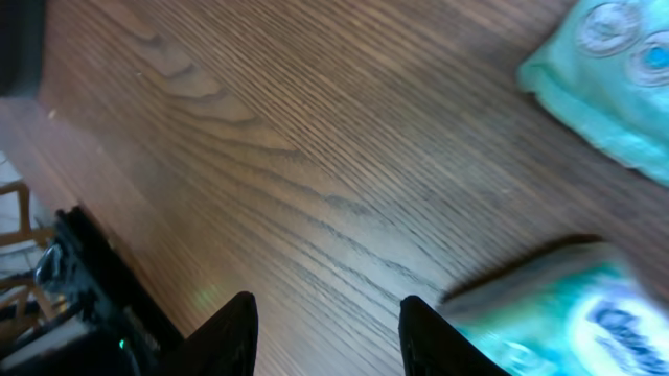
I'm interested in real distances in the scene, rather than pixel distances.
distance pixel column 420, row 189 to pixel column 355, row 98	0.053 meters
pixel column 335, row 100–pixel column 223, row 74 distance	0.079 meters
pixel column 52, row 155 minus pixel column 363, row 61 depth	0.190 meters
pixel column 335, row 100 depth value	0.168 meters
